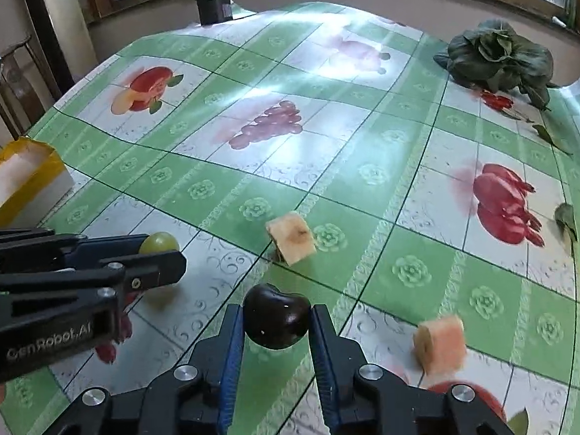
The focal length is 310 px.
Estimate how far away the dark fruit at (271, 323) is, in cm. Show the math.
Actual size ~ 2.2 cm
Endpoints: (264, 347), (282, 293)
Size in pixels = sqrt((282 - 264)**2 + (347 - 293)**2) = 57 px
Distance = focal length * actual size / size in pixels = 310 * 2.2 / 57 = 12.0 cm
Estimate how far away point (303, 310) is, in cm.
11.3
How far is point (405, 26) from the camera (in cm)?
39.8
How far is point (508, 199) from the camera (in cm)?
18.2
